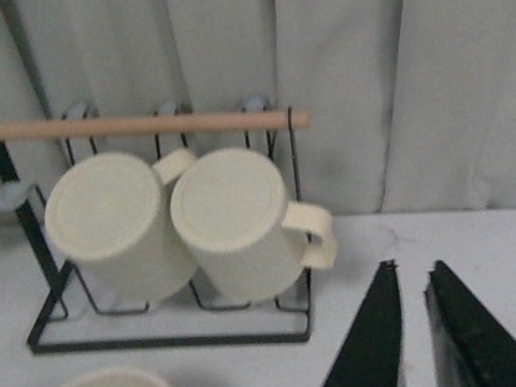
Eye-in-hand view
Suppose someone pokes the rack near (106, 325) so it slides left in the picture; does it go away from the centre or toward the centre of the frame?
Away from the centre
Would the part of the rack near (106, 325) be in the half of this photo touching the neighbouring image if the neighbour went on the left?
Yes
